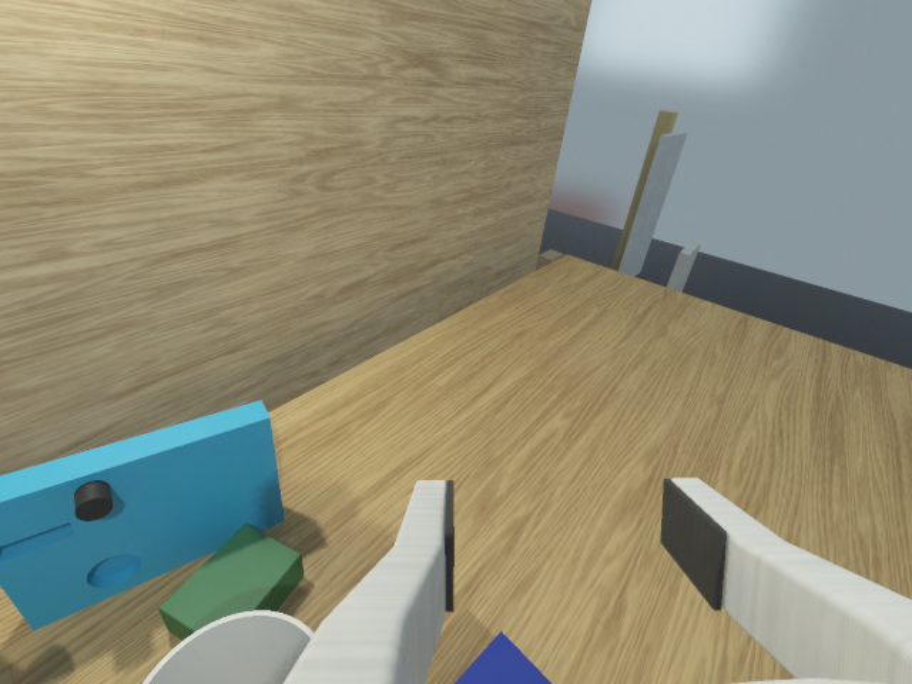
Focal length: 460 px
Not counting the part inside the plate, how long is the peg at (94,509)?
17 mm.
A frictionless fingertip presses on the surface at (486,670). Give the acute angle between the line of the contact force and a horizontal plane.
90 degrees.
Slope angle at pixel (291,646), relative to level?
88 degrees.
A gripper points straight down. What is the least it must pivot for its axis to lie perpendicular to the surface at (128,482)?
90 degrees.
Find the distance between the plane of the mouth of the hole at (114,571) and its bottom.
11 mm.
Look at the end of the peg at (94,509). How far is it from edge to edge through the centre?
20 mm.
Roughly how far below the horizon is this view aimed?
32 degrees.
